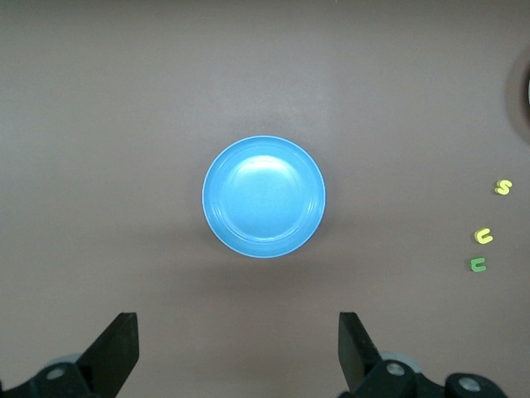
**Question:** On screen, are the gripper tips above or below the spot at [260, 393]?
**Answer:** above

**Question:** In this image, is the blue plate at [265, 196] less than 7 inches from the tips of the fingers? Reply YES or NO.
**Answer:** NO

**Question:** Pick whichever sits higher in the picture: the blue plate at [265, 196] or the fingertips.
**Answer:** the blue plate at [265, 196]

